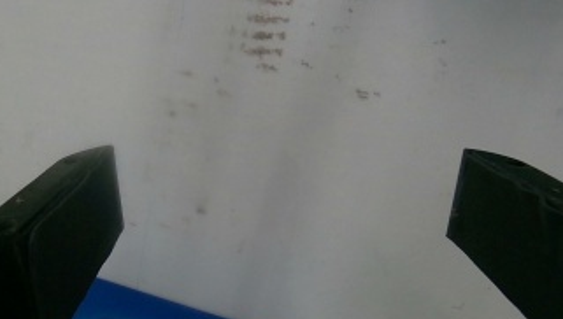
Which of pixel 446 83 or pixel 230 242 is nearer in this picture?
pixel 446 83

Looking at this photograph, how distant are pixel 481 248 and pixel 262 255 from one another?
212 millimetres

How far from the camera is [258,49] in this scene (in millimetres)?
266

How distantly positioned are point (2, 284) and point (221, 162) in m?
0.22

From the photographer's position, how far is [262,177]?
0.28 metres

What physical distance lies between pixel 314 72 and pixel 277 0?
0.06 meters

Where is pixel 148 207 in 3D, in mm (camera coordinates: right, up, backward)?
(-104, -38, -290)

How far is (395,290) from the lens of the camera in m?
0.28

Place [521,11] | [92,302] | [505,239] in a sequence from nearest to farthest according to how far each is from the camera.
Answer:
[505,239] → [521,11] → [92,302]

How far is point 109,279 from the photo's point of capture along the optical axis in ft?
0.99

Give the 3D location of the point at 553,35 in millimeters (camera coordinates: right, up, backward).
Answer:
(169, 78, -251)

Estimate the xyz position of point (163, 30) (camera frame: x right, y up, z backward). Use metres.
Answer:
(-0.086, 0.095, -0.270)

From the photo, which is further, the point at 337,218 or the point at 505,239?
the point at 337,218

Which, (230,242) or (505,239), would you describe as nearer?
(505,239)

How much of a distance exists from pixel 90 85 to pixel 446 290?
30.2 cm

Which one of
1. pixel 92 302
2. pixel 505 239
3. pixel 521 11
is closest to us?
pixel 505 239

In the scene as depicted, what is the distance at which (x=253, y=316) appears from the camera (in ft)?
0.97

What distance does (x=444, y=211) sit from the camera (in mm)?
271

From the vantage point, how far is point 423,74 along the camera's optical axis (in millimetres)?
260

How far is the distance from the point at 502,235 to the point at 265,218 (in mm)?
209

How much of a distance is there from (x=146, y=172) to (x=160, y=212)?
0.03m

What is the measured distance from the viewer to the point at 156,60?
0.898 ft

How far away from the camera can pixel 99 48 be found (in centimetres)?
27.6
